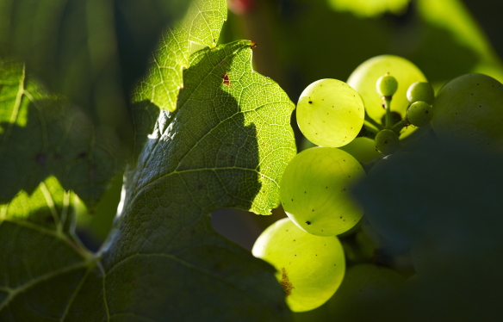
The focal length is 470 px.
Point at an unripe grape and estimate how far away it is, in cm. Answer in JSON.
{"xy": [302, 263], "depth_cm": 7.3}
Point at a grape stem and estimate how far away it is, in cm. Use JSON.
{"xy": [388, 111], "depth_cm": 7.8}
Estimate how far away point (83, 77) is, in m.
0.090
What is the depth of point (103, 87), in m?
0.088
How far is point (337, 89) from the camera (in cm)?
7.2
